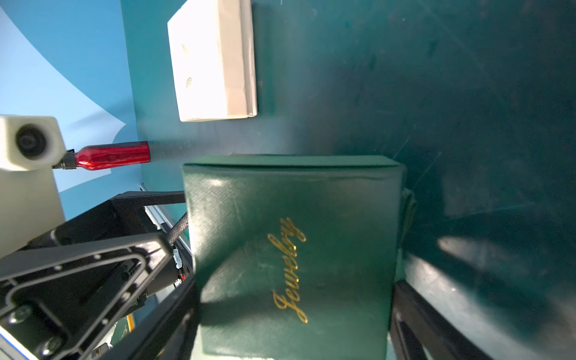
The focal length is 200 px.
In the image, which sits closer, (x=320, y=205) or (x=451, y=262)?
(x=320, y=205)

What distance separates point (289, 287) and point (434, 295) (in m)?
0.082

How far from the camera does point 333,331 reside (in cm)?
7.9

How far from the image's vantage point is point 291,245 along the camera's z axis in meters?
0.075

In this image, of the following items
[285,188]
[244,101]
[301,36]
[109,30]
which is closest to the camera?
[285,188]

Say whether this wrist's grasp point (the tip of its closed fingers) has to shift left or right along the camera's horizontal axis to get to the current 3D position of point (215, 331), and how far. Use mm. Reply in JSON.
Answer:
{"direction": "left", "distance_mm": 34}

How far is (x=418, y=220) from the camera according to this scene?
0.104m

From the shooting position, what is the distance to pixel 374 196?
0.069 m

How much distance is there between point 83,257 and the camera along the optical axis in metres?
0.114

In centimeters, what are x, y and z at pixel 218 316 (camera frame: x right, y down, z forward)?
(-2.8, 5.4, 8.2)

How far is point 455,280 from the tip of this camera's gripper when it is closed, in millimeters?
76

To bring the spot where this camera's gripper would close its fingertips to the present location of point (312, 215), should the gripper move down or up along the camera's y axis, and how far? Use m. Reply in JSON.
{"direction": "up", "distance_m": 0.037}

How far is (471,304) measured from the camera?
0.308 ft

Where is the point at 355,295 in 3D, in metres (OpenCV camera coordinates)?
(0.026, 0.043, 0.076)

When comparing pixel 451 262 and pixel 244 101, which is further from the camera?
pixel 244 101

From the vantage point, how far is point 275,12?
0.483 ft

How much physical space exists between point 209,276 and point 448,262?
110 millimetres

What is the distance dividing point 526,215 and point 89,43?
68.3cm

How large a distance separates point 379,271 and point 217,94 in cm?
14.9

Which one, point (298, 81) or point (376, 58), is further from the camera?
point (298, 81)

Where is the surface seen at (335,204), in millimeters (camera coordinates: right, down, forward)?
(17, 10, 70)

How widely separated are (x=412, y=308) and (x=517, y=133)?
0.073 meters

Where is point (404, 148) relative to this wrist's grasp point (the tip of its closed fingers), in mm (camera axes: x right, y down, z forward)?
(55, -63, 9)

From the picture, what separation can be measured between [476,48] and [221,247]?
125 millimetres

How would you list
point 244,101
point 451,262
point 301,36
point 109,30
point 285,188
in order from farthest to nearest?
point 109,30
point 244,101
point 301,36
point 451,262
point 285,188

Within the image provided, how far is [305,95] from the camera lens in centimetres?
14.0

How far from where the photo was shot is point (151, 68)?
0.354m
